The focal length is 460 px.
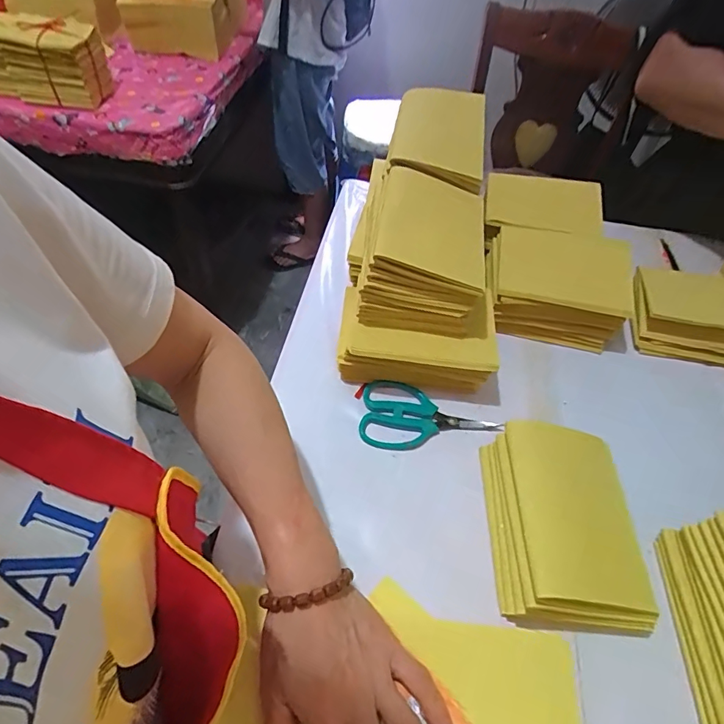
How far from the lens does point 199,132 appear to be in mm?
1112

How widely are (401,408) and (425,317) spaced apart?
106 millimetres

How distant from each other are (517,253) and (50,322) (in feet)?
2.002

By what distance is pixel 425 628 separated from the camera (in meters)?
0.315

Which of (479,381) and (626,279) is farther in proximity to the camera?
(626,279)

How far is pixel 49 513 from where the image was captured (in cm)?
17.4

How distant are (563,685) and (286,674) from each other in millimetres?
173

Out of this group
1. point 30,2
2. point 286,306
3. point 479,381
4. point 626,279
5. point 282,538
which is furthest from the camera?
point 286,306

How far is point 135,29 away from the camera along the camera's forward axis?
4.212 feet

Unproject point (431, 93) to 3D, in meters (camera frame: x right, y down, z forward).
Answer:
(0.087, -0.337, 0.575)

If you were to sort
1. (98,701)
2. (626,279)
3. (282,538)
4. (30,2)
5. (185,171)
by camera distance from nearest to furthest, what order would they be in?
1. (98,701)
2. (282,538)
3. (626,279)
4. (185,171)
5. (30,2)

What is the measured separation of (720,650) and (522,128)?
1273 millimetres

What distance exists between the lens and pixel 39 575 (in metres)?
0.166

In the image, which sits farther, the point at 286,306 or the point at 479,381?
the point at 286,306

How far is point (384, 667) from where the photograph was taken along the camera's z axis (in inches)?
11.25

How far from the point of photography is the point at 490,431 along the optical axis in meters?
0.509

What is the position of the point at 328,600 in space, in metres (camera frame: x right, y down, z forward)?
(-0.021, 0.150, 0.289)

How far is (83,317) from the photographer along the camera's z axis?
225mm

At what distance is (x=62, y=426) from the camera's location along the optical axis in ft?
0.570

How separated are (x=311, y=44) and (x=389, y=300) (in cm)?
115.4

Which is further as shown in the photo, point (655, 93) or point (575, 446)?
point (655, 93)

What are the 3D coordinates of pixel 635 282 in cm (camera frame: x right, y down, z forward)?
(37.9, -11.1, 63.7)

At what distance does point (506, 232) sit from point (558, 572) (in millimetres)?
451
